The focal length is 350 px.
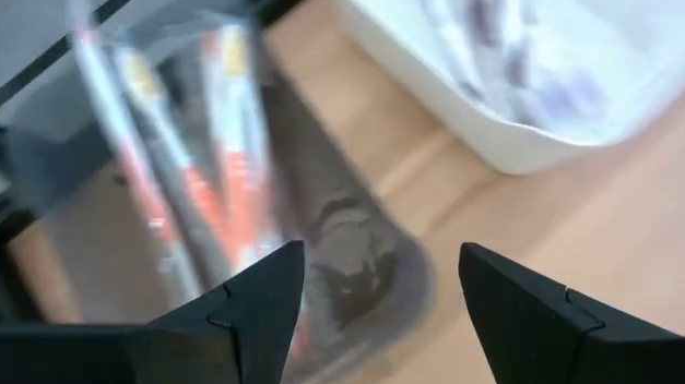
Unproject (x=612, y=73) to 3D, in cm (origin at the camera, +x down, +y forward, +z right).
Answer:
(-7.6, 22.3, 17.3)

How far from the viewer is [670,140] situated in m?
0.213

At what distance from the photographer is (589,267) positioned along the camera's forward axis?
0.204m

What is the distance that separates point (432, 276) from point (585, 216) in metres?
0.099

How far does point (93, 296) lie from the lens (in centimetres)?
24.2

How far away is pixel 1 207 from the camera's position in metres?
0.245

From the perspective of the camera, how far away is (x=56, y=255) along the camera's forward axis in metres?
0.253

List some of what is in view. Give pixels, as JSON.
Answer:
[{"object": "clear bin", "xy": [182, 182]}]

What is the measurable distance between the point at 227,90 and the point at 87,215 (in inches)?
6.24

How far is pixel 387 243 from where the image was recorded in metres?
0.223

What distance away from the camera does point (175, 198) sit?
0.173 meters

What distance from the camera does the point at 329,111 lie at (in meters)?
0.250

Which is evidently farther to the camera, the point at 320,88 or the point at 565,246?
the point at 320,88

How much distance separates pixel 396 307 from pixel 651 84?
20.9 centimetres

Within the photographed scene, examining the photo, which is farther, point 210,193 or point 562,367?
point 210,193

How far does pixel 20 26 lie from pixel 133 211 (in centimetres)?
173.9

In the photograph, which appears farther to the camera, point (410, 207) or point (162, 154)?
point (410, 207)

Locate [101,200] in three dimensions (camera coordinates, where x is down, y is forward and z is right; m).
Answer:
(0.006, 0.253, -0.173)
